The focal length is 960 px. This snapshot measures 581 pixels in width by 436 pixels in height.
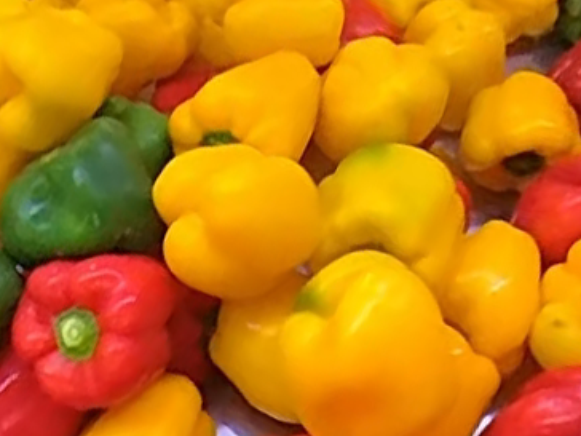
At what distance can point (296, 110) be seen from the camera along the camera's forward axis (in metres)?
0.609

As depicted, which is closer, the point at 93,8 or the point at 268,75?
the point at 268,75

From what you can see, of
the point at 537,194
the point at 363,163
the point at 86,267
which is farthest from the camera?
the point at 537,194

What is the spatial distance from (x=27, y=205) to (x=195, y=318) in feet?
0.444

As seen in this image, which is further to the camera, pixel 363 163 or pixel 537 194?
pixel 537 194

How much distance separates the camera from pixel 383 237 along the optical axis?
54.3 cm

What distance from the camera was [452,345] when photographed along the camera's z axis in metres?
0.553

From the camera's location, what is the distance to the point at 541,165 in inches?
27.28

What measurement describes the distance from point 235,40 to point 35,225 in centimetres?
21.1

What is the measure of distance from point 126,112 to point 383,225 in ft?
0.642

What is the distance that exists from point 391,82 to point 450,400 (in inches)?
7.80

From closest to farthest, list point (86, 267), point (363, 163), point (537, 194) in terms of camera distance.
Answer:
point (86, 267)
point (363, 163)
point (537, 194)

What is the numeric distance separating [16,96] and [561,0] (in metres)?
0.458

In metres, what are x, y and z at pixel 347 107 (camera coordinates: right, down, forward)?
(0.035, -0.068, 0.597)

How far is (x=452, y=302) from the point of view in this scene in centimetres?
57.3

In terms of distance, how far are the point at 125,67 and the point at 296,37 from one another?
12.7cm

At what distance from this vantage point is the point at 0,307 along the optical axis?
1.691 ft

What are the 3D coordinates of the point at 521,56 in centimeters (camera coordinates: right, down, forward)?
(20.0, -14.0, 85.0)

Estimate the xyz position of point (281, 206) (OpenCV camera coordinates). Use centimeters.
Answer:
(-0.5, -0.6, 51.1)

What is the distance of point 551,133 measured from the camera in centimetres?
66.2

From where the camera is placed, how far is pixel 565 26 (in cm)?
80.6

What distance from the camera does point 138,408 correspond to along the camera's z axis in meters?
0.530
